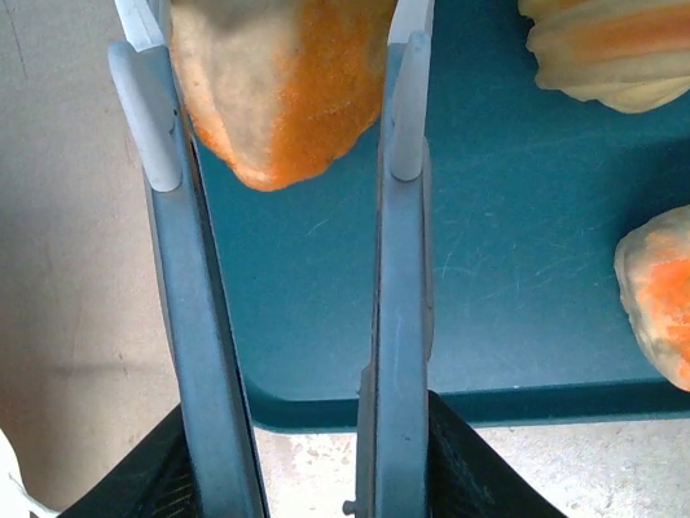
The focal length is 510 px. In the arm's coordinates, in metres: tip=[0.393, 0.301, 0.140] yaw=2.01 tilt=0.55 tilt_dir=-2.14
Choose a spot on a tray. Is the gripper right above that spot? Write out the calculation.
Tray: pixel (545, 176)
Spot straight below the gripper: (310, 418)
Error right in the picture ≈ 0.054 m
Error up in the picture ≈ 0.055 m
Picture right, in the arm's axes = (cos(yaw), sin(yaw)) = (cos(2.01), sin(2.01)) = (-0.425, 0.905)
Picture up, in the arm's axes = (-sin(yaw), cos(yaw)) = (-0.905, -0.425)
Move = error right * picture right + error up * picture up = 0.054 * (-0.425, 0.905) + 0.055 * (-0.905, -0.425) = (-0.073, 0.025) m
Target = tip + move = (0.393, 0.301) + (-0.073, 0.025) = (0.320, 0.326) m
Distance to move = sqrt((-0.073)^2 + 0.025^2) = 0.077 m
Lined up (within 0.02 m)? 0.077 >= 0.02, so no
